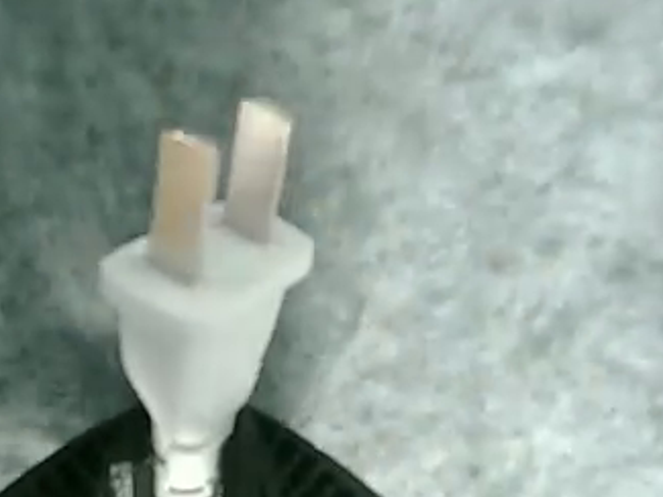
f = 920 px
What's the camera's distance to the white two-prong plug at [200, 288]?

That's 92 mm.

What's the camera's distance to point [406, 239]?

That's 108 mm.

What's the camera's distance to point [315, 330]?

That's 111 mm.

